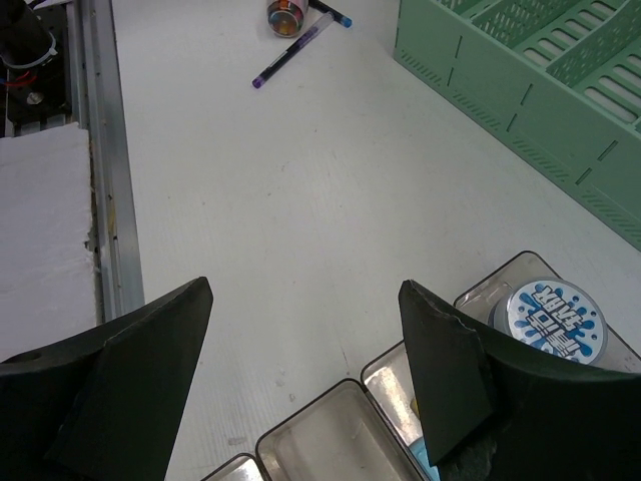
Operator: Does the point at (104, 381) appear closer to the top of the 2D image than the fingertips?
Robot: no
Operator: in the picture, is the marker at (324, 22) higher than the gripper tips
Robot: yes
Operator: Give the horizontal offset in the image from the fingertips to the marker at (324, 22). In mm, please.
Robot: right 7
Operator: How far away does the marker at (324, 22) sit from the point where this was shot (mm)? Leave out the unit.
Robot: 482
